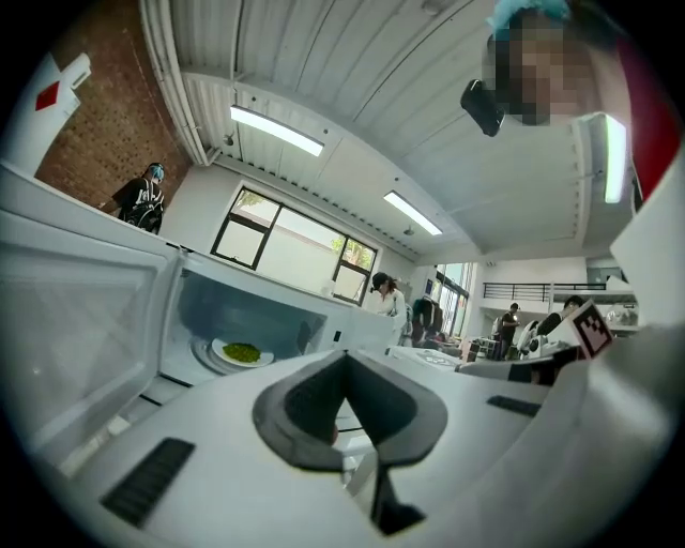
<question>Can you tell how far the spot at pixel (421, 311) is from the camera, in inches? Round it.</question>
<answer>154 inches</answer>
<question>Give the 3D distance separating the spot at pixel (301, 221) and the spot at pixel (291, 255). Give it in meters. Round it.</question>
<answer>0.75 meters</answer>
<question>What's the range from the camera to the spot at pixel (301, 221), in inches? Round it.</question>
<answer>126 inches</answer>
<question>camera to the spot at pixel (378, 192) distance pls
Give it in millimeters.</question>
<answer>2435 millimeters</answer>
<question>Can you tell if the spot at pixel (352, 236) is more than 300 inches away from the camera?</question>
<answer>no</answer>
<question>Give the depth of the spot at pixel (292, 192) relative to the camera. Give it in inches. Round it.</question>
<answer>112 inches</answer>
